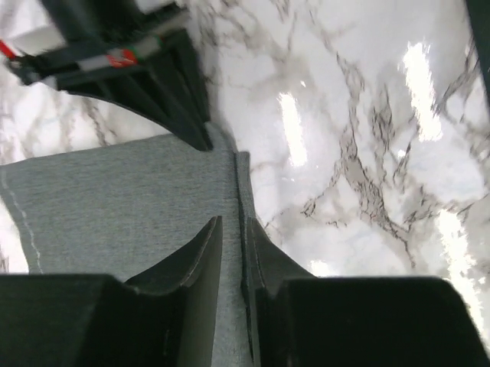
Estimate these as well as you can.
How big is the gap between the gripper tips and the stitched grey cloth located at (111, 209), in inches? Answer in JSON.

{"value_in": 6.8}

